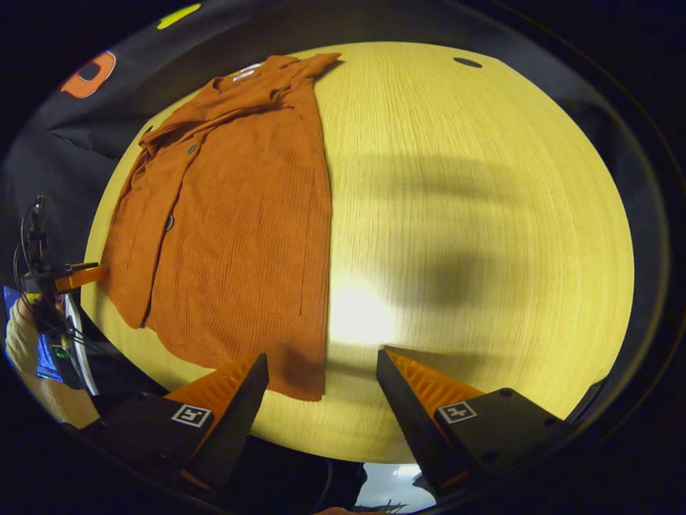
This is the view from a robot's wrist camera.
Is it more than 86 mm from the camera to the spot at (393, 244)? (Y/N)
Y
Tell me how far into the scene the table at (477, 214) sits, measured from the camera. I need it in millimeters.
160
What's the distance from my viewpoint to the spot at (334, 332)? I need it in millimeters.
168
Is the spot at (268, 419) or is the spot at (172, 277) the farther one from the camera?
spot at (172, 277)
